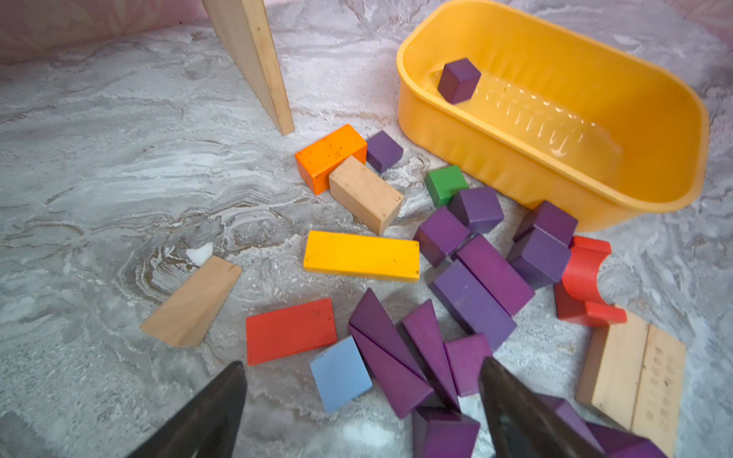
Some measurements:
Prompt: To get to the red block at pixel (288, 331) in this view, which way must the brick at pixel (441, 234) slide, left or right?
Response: left

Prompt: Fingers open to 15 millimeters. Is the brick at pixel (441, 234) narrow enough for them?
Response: no

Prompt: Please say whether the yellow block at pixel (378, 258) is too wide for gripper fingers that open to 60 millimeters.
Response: no

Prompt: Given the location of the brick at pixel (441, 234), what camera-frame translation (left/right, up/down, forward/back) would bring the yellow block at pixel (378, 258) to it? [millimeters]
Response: right by 48; up by 18; back by 5

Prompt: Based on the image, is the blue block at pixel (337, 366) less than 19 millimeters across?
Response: no

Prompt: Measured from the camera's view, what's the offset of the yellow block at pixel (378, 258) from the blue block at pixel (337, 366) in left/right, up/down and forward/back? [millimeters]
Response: right by 27; up by 56; forward by 45

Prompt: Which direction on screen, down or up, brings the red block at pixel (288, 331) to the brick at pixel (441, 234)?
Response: up

